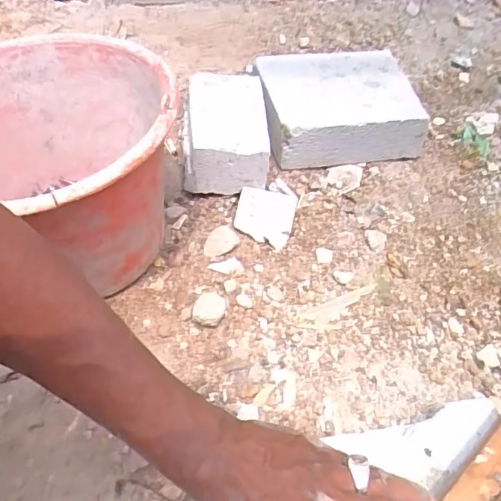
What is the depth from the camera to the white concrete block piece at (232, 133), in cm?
69.6
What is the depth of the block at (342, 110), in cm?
76.5
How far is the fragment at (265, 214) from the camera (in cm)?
63.5
